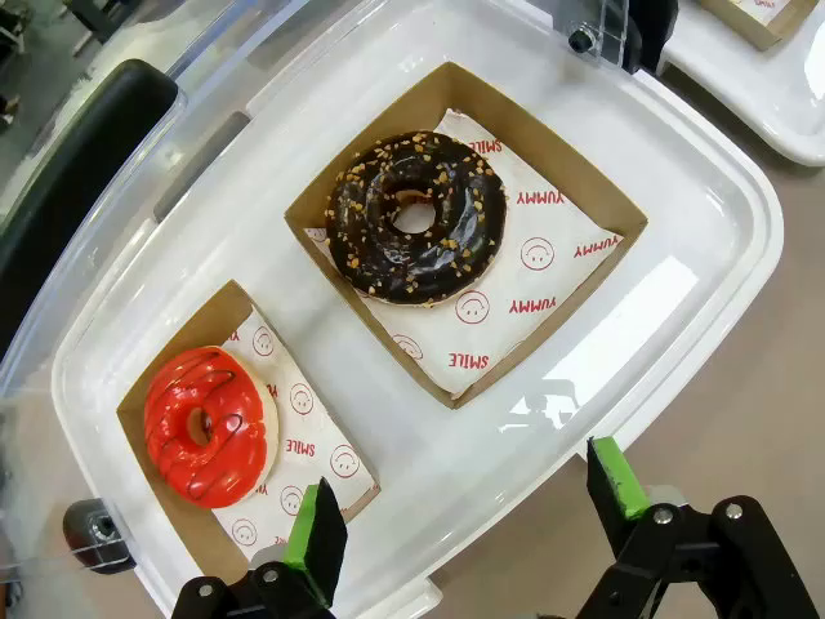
Input: If this image loads line by line from the bottom up, which of the chocolate donut at (x=422, y=167) or the red-glazed donut at (x=204, y=393) appears on screen first?
Output: the red-glazed donut
Input: Using the usual image convention with the origin at the top-left corner, which has a greater row index: the red-glazed donut at (x=204, y=393) or the chocolate donut at (x=422, y=167)?
Output: the red-glazed donut
